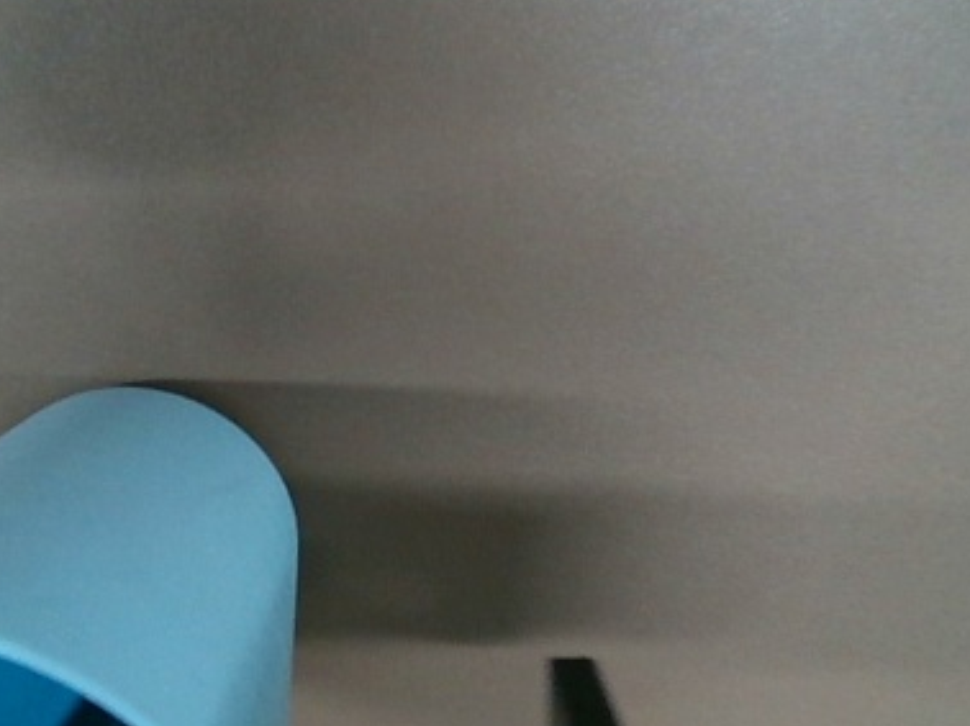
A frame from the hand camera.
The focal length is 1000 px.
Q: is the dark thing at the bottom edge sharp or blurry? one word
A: blurry
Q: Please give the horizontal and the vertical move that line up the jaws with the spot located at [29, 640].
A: Left 3.3 centimeters and up 3.2 centimeters
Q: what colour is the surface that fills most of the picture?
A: greyish brown
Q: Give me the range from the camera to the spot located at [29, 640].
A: 10.9 centimeters
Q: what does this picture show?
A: a light blue rounded object, darker blue inside, sits at the lower left against a plain greyish-brown surface with soft shadows, and a dark tip pokes in at the bottom edge.
